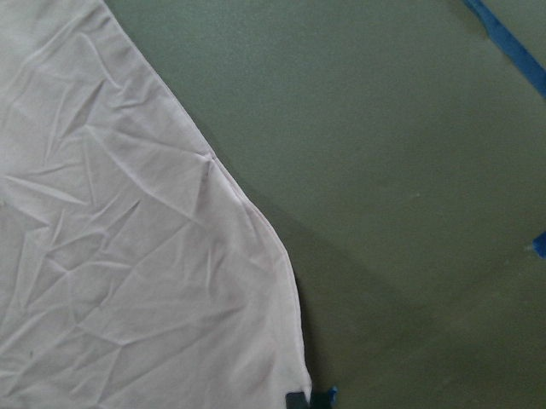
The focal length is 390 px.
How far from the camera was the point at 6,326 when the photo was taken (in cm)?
21.6

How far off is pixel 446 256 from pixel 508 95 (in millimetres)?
90

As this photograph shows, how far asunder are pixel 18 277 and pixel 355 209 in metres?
0.190

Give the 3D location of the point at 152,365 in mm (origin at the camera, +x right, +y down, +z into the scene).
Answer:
(-63, 85, 205)

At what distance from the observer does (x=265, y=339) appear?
7.90 inches

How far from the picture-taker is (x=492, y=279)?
194mm

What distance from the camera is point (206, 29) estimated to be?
0.228 metres

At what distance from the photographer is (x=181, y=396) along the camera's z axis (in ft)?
0.663

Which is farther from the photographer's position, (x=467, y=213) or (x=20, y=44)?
(x=20, y=44)

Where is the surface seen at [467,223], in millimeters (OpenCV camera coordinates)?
(98, 10, 199)

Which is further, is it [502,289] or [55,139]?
[55,139]

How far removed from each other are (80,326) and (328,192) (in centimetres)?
15.2

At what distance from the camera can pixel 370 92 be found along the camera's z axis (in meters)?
0.213

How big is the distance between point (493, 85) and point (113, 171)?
21.1 cm

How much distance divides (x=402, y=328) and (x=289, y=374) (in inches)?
2.37

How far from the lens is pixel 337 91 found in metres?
0.215

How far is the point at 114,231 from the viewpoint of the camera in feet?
0.712

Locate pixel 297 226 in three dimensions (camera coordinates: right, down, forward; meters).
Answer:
(0.012, 0.012, 0.208)

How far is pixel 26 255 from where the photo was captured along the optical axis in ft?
0.724

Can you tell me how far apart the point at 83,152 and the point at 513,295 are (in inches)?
9.43

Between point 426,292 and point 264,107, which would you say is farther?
point 264,107
